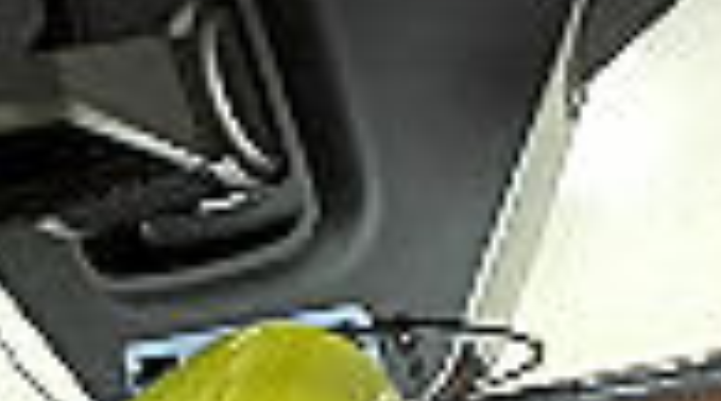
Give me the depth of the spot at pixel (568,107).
It's about 48.0 cm away.
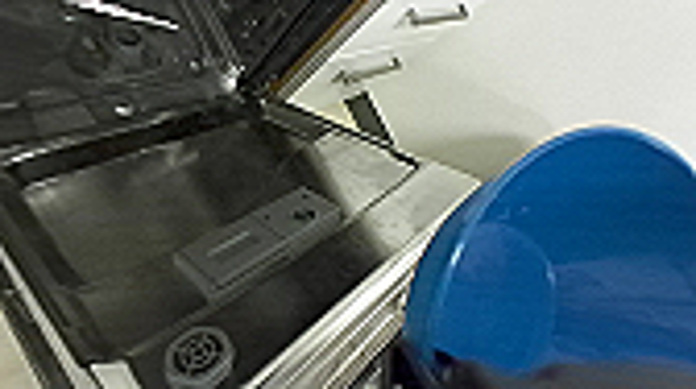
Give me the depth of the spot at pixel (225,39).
It's about 70.4 cm away.
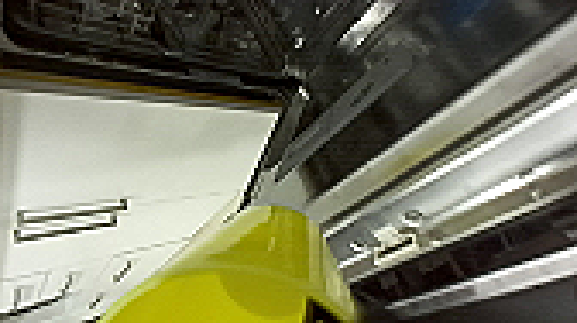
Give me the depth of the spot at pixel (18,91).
It's about 43.9 cm away.
